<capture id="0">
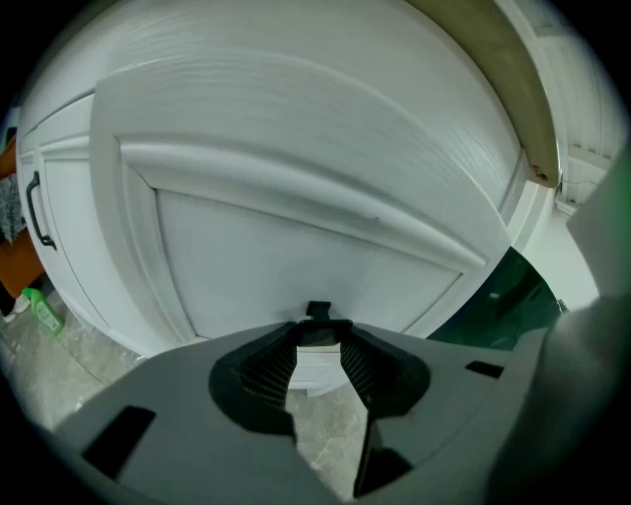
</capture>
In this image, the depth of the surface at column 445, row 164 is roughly 50 mm.
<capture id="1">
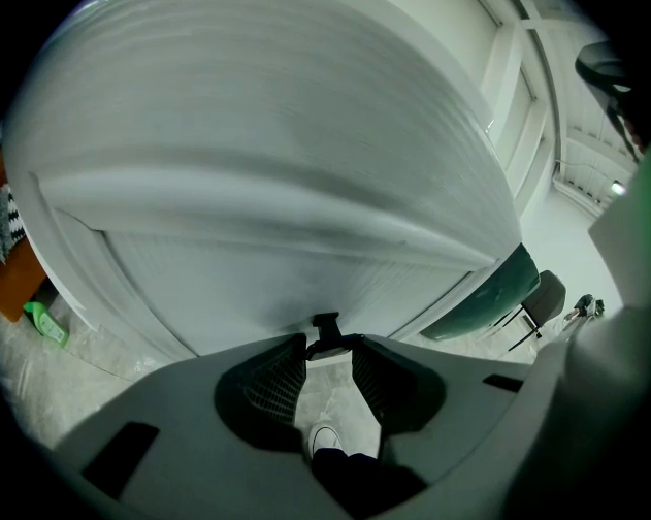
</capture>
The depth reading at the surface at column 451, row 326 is 702 mm.
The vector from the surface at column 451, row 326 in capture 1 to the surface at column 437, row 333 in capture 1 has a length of 112 mm.
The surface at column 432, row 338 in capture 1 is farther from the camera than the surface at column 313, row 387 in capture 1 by 350 mm.
